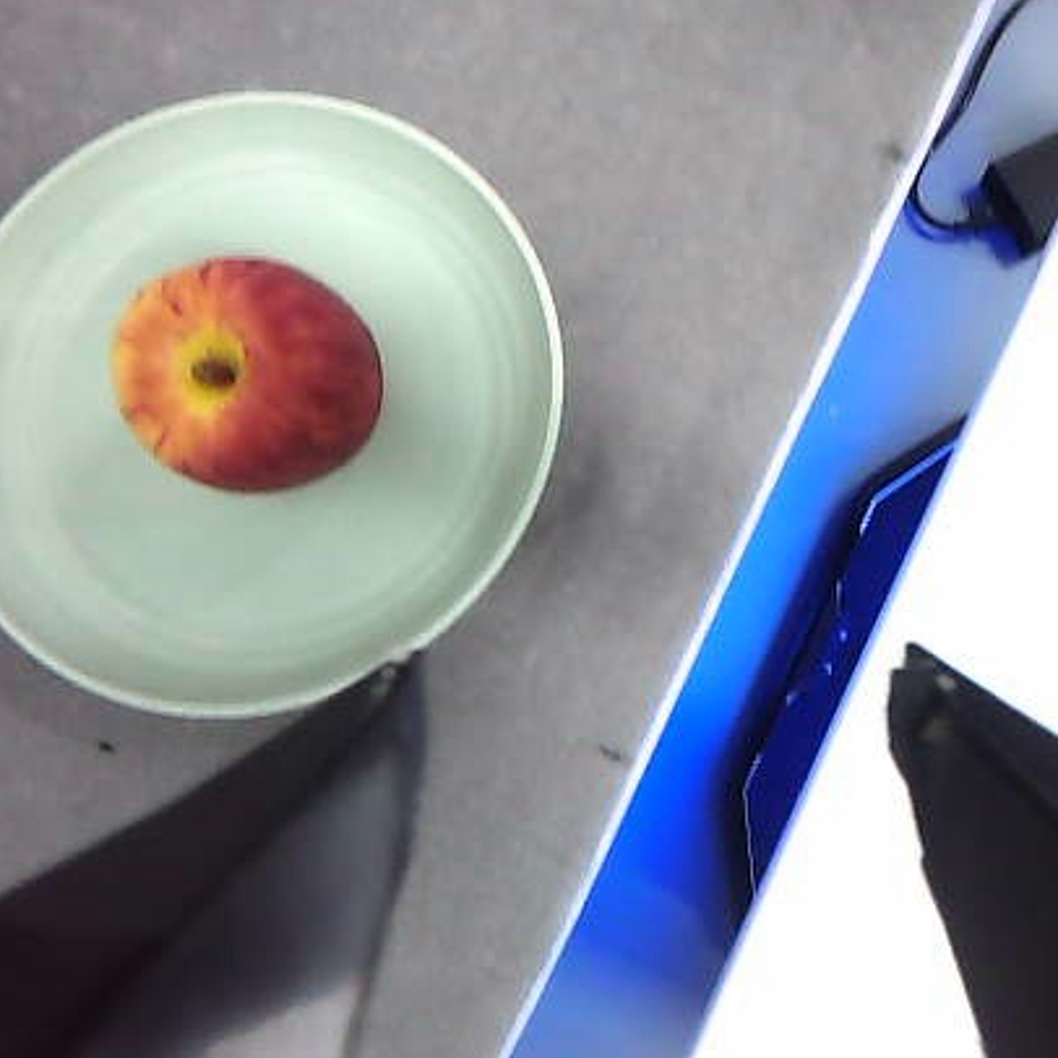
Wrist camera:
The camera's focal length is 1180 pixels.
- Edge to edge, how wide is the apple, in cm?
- 7.6 centimeters, roughly.
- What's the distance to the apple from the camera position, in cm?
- Somewhere near 32.9 centimeters.
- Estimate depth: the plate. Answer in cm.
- Estimated at 37.8 centimeters.
